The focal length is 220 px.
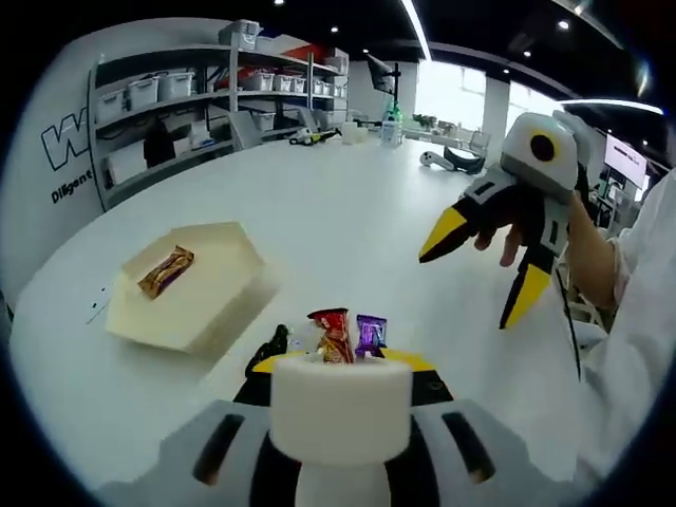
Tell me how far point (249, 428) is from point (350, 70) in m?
5.709

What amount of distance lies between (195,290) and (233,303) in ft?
0.234

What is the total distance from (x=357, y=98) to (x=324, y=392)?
17.613 feet

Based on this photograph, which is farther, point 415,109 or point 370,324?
point 415,109

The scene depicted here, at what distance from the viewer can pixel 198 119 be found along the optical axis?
180.8cm

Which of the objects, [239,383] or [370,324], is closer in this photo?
[239,383]

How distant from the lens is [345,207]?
0.390 m

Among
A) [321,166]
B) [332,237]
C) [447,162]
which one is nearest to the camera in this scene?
[332,237]

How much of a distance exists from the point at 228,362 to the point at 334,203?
32.3 centimetres

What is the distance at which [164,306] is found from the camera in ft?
0.587

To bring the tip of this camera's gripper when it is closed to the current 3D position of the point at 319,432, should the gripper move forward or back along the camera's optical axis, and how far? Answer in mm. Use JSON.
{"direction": "back", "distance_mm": 83}

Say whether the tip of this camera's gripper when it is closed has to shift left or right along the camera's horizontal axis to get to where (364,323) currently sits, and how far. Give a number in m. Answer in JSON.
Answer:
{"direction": "right", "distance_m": 0.022}

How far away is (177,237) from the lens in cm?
25.8

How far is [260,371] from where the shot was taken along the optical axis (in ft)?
0.253

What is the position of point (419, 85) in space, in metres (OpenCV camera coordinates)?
(1.763, -3.833, 3.797)

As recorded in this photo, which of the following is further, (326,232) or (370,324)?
(326,232)

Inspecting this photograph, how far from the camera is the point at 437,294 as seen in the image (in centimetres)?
22.3

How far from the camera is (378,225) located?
0.341 m

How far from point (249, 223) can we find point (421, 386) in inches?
13.30

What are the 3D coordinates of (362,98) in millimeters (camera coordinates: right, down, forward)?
(449, -3425, 4087)

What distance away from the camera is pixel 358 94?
4.070 metres

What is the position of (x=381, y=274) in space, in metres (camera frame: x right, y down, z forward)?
(0.044, 0.024, 0.249)

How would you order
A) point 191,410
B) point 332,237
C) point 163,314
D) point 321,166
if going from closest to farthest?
1. point 191,410
2. point 163,314
3. point 332,237
4. point 321,166

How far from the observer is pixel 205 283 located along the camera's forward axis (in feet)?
0.704

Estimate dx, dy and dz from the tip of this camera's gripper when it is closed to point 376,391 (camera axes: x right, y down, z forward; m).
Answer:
(0.011, -0.016, -0.077)

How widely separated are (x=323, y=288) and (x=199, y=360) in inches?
5.63

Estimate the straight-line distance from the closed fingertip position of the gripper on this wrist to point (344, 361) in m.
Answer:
0.036
